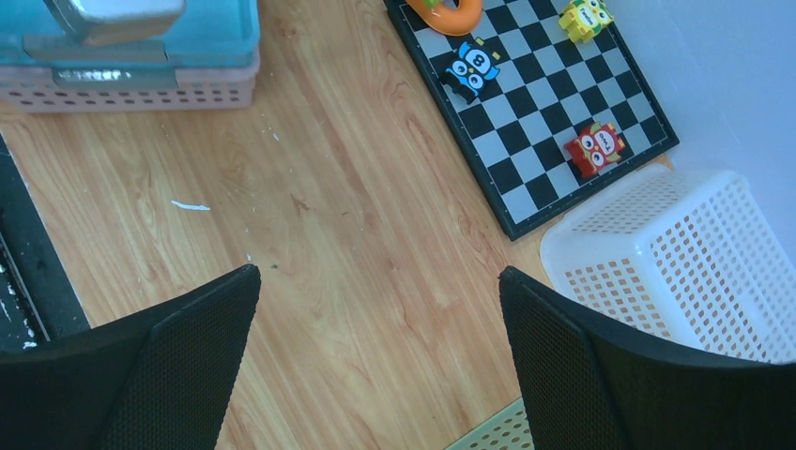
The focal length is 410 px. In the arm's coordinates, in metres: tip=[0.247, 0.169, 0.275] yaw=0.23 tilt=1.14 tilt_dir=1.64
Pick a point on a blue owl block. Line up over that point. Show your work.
Blue owl block: at (471, 70)
Where the gripper would land: (302, 305)
Gap right in the image ~ 0.168 m
Gap up in the image ~ 0.260 m
Image right, in the arm's axes = (cos(yaw), sin(yaw)) = (cos(0.23), sin(0.23)) = (0.974, 0.228)
Image up, in the arm's axes = (-sin(yaw), cos(yaw)) = (-0.228, 0.974)
Move = gap right * image right + gap up * image up = 0.168 * (0.974, 0.228) + 0.260 * (-0.228, 0.974) = (0.104, 0.292) m
New position = tip + move = (0.247, 0.169) + (0.104, 0.292) = (0.351, 0.461) m
Distance to move = sqrt(0.104**2 + 0.292**2) = 0.310 m
Lined up before moving (within 0.02 m)? 0.310 >= 0.02, so no
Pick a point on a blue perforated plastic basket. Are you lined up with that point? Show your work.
Blue perforated plastic basket: at (214, 51)
Where the gripper would land: (302, 305)
Gap right in the image ~ -0.088 m
Gap up in the image ~ 0.187 m
Image right, in the arm's axes = (cos(yaw), sin(yaw)) = (cos(0.23), sin(0.23)) = (0.974, 0.228)
Image up, in the arm's axes = (-sin(yaw), cos(yaw)) = (-0.228, 0.974)
Move = gap right * image right + gap up * image up = -0.088 * (0.974, 0.228) + 0.187 * (-0.228, 0.974) = (-0.128, 0.162) m
New position = tip + move = (0.247, 0.169) + (-0.128, 0.162) = (0.119, 0.331) m
Distance to move = sqrt((-0.128)**2 + 0.162**2) = 0.206 m
Lined up (within 0.02 m)? 0.206 >= 0.02, so no
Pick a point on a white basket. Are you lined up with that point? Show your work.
White basket: at (665, 255)
Where the gripper would land: (302, 305)
Gap right in the image ~ 0.343 m
Gap up in the image ~ 0.048 m
Image right, in the arm's axes = (cos(yaw), sin(yaw)) = (cos(0.23), sin(0.23)) = (0.974, 0.228)
Image up, in the arm's axes = (-sin(yaw), cos(yaw)) = (-0.228, 0.974)
Move = gap right * image right + gap up * image up = 0.343 * (0.974, 0.228) + 0.048 * (-0.228, 0.974) = (0.323, 0.125) m
New position = tip + move = (0.247, 0.169) + (0.323, 0.125) = (0.570, 0.294) m
Distance to move = sqrt(0.323**2 + 0.125**2) = 0.346 m
Lined up (within 0.02 m)? 0.346 >= 0.02, so no
